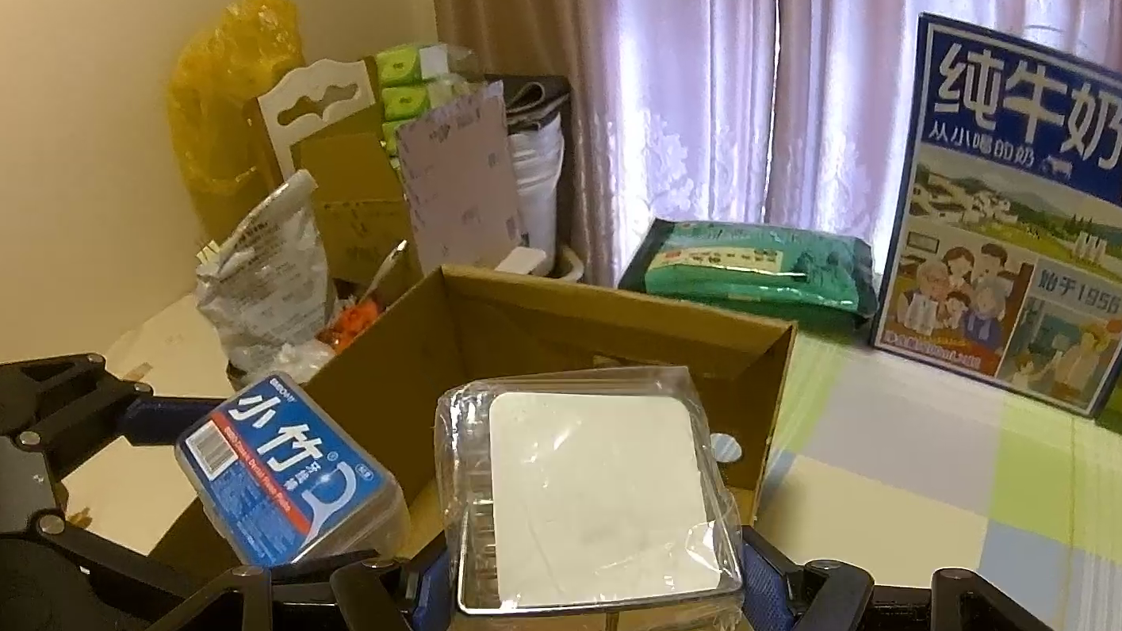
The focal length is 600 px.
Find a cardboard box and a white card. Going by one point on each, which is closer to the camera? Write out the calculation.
Cardboard box: pixel (467, 323), depth ≈ 36.2 cm
White card: pixel (599, 505), depth ≈ 12.7 cm
Depths: 12.7 < 36.2
Answer: white card
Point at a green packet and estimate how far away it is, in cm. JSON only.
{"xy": [810, 280], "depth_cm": 46.6}
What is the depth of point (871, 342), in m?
0.470
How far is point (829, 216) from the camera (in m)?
1.341
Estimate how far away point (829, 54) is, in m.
1.099
